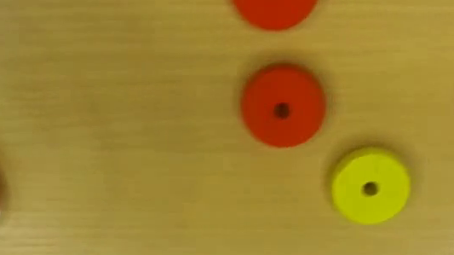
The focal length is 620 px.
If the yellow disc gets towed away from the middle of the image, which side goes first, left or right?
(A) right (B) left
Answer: (A) right
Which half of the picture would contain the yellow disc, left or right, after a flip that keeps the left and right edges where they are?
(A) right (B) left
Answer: (A) right
